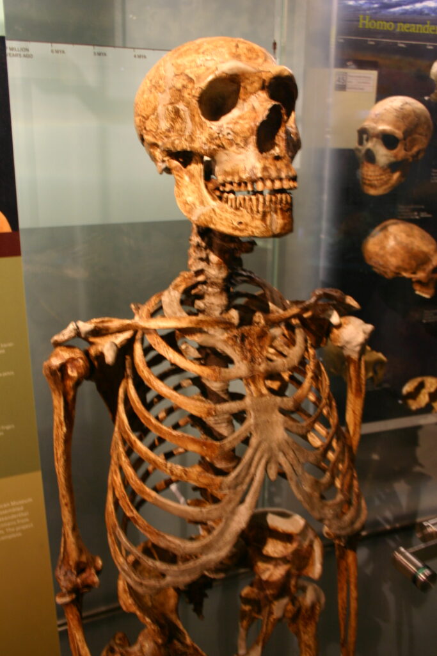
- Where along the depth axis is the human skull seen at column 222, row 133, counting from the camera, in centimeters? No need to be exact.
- 91 centimeters
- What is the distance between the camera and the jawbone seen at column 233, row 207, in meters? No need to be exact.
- 0.92 meters
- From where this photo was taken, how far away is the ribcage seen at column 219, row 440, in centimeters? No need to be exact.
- 105 centimeters
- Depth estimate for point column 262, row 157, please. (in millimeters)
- 912 millimeters
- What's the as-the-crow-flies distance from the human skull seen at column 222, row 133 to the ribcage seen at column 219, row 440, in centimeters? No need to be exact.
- 35 centimeters
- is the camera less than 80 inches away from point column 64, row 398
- Yep
